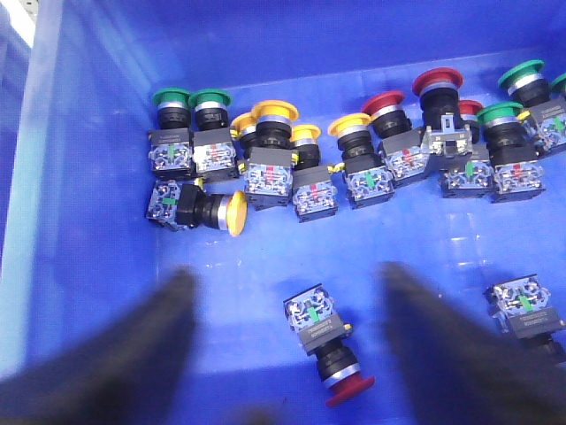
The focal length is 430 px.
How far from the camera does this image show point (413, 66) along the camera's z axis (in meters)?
0.405

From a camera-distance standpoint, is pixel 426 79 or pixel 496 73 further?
pixel 496 73

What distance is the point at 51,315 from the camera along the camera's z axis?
0.216 m

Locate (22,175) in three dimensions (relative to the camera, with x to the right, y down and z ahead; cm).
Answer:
(-13.1, -0.9, 22.1)

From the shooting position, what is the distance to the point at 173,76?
1.250 feet

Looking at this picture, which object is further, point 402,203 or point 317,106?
point 317,106

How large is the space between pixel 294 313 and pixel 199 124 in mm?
175

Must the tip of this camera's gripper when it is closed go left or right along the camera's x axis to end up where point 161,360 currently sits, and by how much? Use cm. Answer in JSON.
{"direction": "left", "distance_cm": 2.2}

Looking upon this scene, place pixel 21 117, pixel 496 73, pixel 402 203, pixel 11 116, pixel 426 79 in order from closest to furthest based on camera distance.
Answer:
pixel 21 117
pixel 11 116
pixel 426 79
pixel 402 203
pixel 496 73

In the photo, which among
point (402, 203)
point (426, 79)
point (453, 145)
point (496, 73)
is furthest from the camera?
point (496, 73)

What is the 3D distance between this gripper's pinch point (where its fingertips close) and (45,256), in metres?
0.155

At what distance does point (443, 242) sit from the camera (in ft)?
1.158

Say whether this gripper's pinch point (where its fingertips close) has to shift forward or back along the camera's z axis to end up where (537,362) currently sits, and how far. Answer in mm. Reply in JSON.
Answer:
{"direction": "back", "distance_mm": 50}

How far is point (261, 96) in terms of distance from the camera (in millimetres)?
408

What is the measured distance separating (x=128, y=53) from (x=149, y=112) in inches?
2.15

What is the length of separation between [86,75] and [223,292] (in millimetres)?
186

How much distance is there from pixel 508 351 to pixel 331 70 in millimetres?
359

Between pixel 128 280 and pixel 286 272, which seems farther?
pixel 286 272

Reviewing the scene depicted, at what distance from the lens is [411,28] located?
14.27 inches

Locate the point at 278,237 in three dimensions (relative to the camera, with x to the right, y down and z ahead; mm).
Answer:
(-5, 36, 363)

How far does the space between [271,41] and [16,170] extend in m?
0.215

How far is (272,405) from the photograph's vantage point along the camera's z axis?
320mm

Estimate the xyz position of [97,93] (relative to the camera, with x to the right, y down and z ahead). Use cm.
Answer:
(-12.3, -6.7, 29.2)

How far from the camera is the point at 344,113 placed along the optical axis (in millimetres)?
399

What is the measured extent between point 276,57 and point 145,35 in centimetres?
10.7

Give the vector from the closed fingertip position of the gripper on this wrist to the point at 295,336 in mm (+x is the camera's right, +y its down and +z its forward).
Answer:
(10, 76, 219)

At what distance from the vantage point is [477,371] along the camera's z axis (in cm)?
6.3
